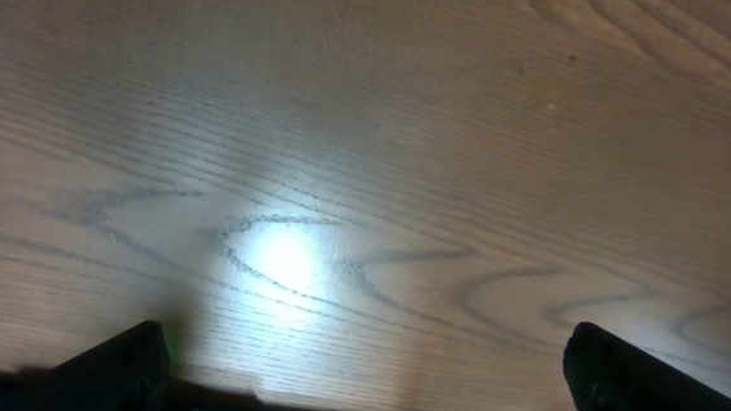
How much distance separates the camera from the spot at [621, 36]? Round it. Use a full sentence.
Along the camera's viewing axis, the spot at [621, 36] is 29 centimetres out.

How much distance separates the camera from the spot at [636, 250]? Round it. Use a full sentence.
Along the camera's viewing axis, the spot at [636, 250] is 37 centimetres out.

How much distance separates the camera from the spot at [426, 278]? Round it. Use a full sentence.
Along the camera's viewing axis, the spot at [426, 278] is 35 centimetres out.

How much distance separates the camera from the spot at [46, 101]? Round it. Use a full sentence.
Along the camera's viewing axis, the spot at [46, 101] is 27 centimetres out.

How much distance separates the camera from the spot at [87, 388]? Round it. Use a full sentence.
Along the camera's viewing axis, the spot at [87, 388] is 7 centimetres out.

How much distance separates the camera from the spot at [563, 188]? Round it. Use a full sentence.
Along the camera's viewing axis, the spot at [563, 188] is 33 centimetres out.

